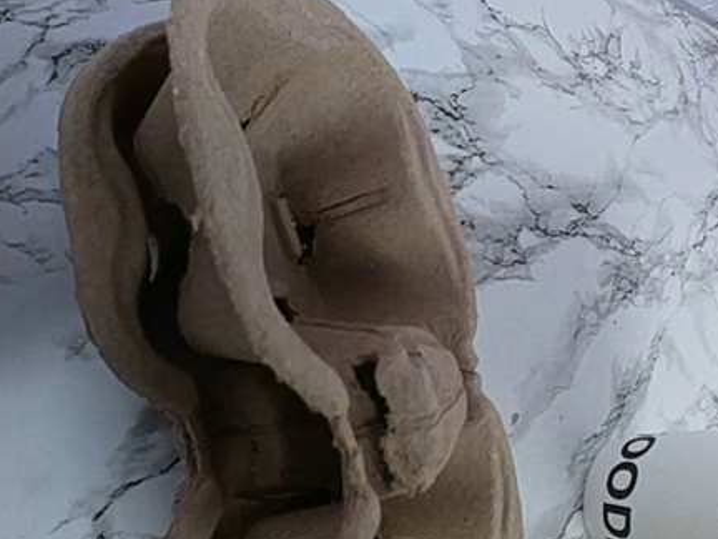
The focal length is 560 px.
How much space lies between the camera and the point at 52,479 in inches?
5.55

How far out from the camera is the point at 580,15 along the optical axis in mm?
334

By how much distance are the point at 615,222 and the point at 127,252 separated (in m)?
0.276

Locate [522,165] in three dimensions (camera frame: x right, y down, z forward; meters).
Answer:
(0.081, -0.052, 0.268)

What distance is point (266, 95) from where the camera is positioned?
14.2cm

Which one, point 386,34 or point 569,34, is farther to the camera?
point 569,34

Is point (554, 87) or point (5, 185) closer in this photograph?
point (5, 185)

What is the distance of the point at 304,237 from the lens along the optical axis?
0.170 meters

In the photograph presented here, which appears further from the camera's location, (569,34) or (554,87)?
(569,34)

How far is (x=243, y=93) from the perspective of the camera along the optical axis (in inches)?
5.33

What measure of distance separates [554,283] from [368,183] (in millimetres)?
142

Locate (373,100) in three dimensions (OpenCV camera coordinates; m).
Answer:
(0.004, -0.048, 0.154)

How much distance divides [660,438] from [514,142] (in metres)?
0.165

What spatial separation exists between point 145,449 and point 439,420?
3.71 inches

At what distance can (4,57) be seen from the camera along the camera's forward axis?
0.152m

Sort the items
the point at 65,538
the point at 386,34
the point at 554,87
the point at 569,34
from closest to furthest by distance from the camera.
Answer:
the point at 65,538, the point at 386,34, the point at 554,87, the point at 569,34

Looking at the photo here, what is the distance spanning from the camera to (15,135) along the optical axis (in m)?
0.152

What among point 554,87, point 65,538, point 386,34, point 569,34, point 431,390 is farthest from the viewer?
point 569,34

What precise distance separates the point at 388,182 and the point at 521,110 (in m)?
0.149

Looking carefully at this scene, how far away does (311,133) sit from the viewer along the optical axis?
0.158 metres

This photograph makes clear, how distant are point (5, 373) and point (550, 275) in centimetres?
23.6

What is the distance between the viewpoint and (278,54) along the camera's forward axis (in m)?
0.133

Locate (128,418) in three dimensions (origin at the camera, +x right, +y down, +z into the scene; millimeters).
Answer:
(-70, 45, 157)
